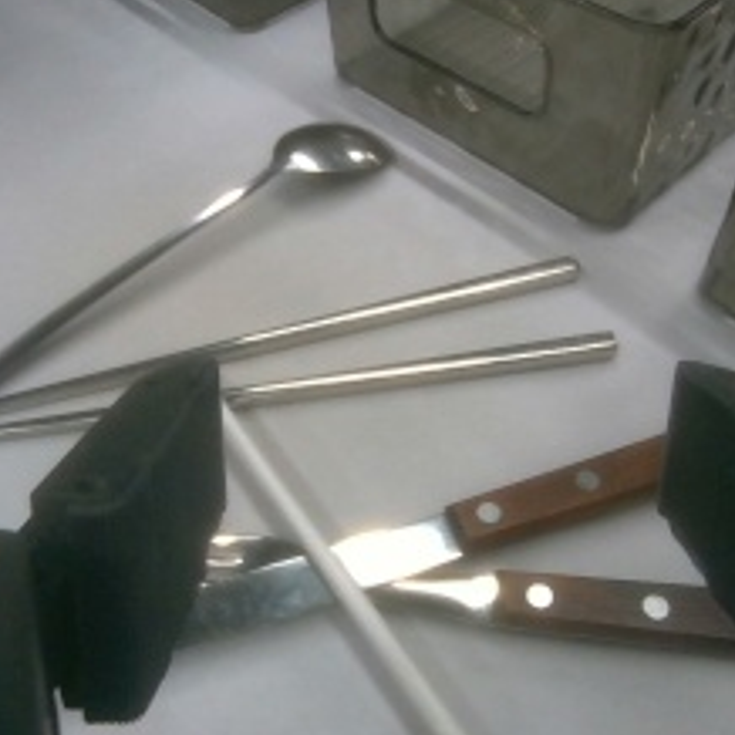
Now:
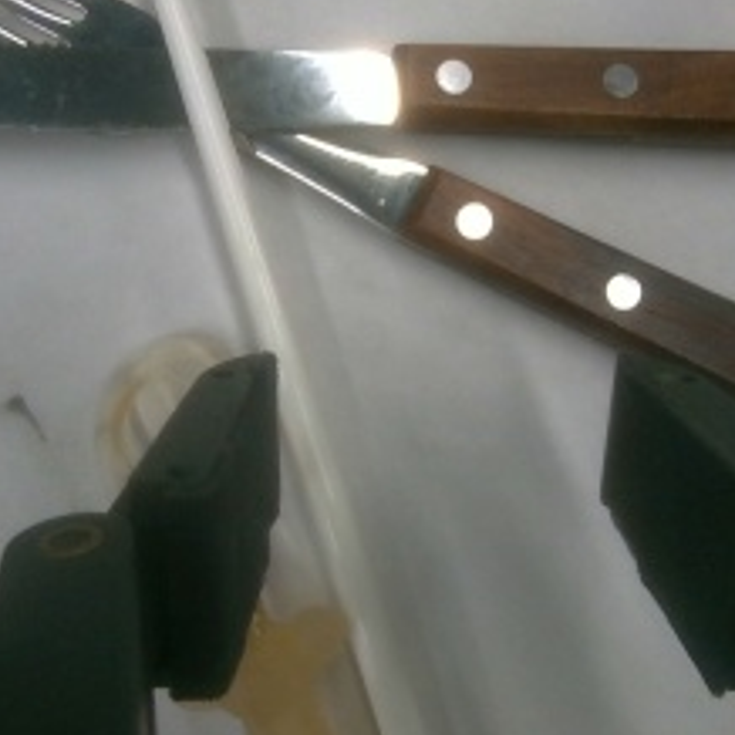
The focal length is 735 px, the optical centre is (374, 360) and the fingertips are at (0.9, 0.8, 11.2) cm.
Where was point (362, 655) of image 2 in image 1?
out of view
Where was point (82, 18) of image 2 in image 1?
[246, 555]
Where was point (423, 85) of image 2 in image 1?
[472, 524]
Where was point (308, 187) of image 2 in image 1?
[422, 612]
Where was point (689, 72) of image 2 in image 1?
[625, 460]
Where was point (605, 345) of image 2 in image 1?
[661, 650]
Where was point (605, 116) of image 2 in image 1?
[588, 503]
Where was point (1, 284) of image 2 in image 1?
out of view
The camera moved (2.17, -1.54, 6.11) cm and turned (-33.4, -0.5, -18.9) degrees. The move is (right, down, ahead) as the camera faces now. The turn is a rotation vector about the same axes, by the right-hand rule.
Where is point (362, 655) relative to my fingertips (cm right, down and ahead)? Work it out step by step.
Same point in image 1: out of view, so can't triangulate
Depth by eye ≈ 12.5 cm
Right of the camera = (x − centre x) × depth / focal length = (362 − 374) × 12.5 / 735 = -0.2 cm
Down from the camera = (y − centre y) × depth / focal length = (655 − 360) × 12.5 / 735 = 5.0 cm
From the fingertips = (right, down, depth) − fingertips = (-0.2, 5.0, 12.5) − (0.9, 0.8, 11.2) = (-1.1, 4.2, 1.3) cm
Is that point where the fingertips would close? no
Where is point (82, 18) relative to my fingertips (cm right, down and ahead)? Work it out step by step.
Same point in image 1: (246, 555)
Lens distortion: small
Without the rotation = (246, 555) rotated by (33.4, 0.5, 18.9) degrees = (264, 67)
Shift in x = 264 − 82 = 182 px
Pixels from centre = 264 − 374 = -110 px
Depth = (focal length × move right − pixels from centre × move ahead) / shift = (735 × 2.17 − (-110) × 6.11) / 182 = (1594.95 − (-672.1)) / 182 = 2267.05 / 182 = 12.5 cm
Right of the camera = (x − centre x) × depth / focal length = (82 − 374) × 12.5 / 735 = -5.0 cm
Down from the camera = (y − centre y) × depth / focal length = (18 − 360) × 12.5 / 735 = -5.8 cm
From the fingertips = (right, down, depth) − fingertips = (-5.0, -5.8, 12.5) − (0.9, 0.8, 11.2) = (-5.9, -6.6, 1.3) cm
Is that point where the fingertips would close? no
